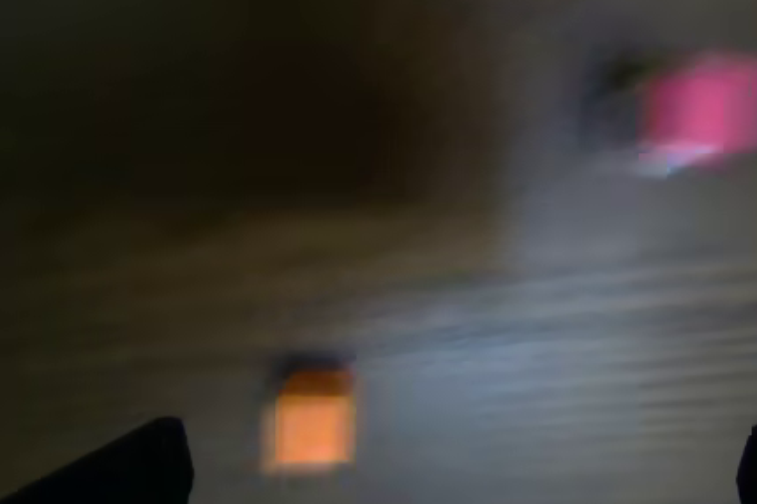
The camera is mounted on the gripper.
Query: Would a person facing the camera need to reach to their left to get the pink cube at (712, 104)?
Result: yes
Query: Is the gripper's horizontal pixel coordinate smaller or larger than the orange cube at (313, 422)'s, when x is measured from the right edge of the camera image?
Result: smaller
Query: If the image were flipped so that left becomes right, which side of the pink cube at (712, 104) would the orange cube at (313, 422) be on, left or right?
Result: right
